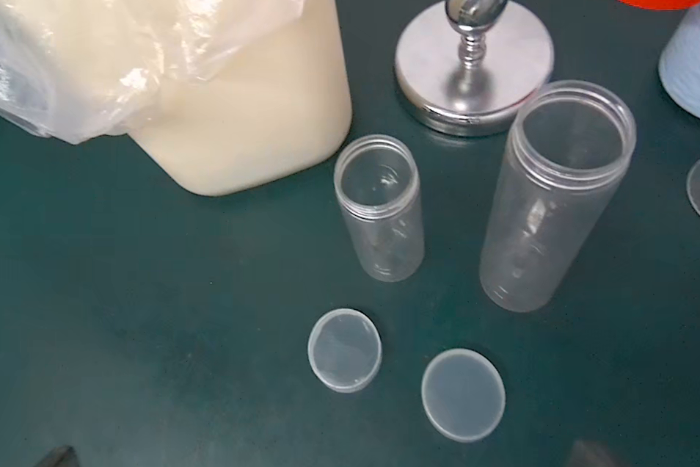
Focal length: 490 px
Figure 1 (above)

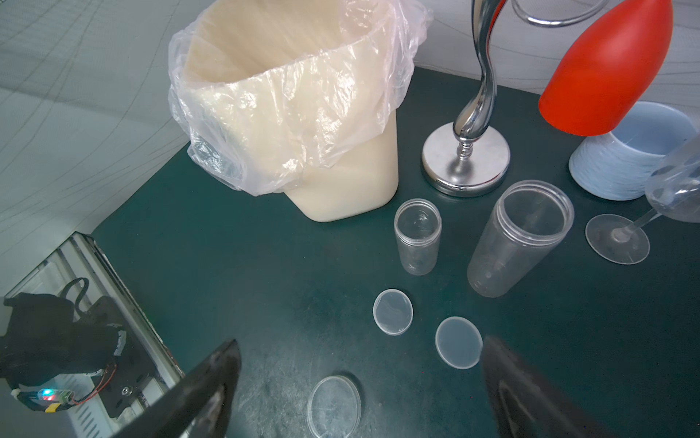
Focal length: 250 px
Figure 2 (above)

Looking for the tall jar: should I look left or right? right
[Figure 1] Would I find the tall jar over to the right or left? right
